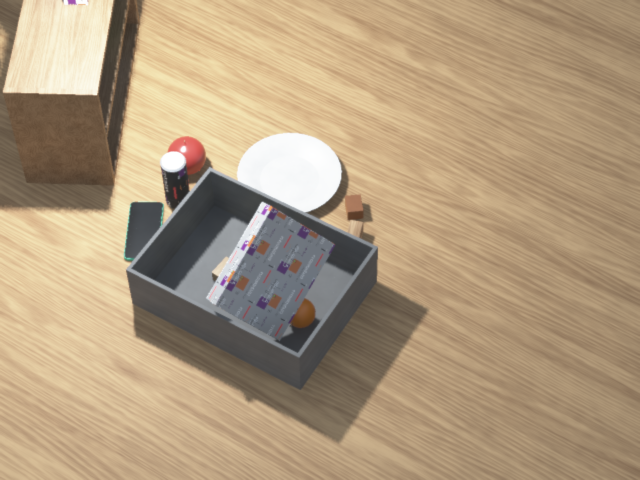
Q: Kindly provide the distance between the box at [270, 271] and the phone at [141, 226].
A: 39 cm
Q: What's the camera's distance to the can at [174, 178]?
A: 323 cm
Q: In this picture, how far from the camera is the box at [270, 271]?
A: 302 cm
Q: How far is the can at [174, 178] located from the block at [354, 207]?
A: 38 cm
Q: Give the 3D distance separating the surface at [87, 454] and the surface at [344, 19].
A: 124 cm
Q: Please tell me the depth of the block at [354, 207] as seen from the camera.
A: 328 cm
Q: Which is the far one, the surface at [344, 19] or the surface at [286, 358]?
A: the surface at [344, 19]
